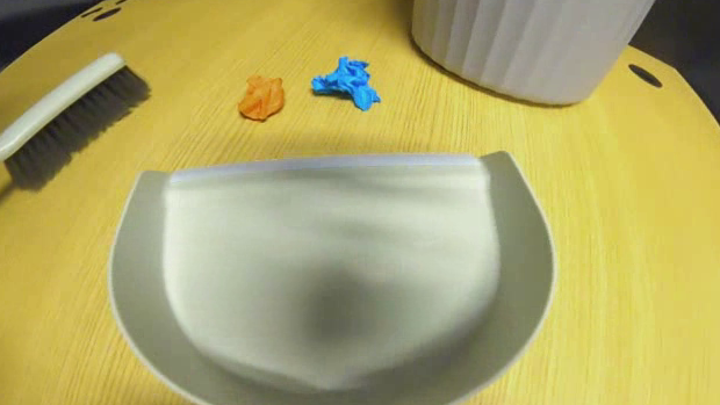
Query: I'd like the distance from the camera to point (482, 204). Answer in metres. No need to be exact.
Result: about 0.20 m
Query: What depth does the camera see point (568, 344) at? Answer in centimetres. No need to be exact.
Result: about 17 cm
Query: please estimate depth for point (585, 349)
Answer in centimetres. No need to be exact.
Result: about 17 cm
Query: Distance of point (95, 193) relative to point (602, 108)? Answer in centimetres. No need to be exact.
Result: about 46 cm
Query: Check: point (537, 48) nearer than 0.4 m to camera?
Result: yep
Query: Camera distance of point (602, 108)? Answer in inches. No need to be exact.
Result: about 12 in
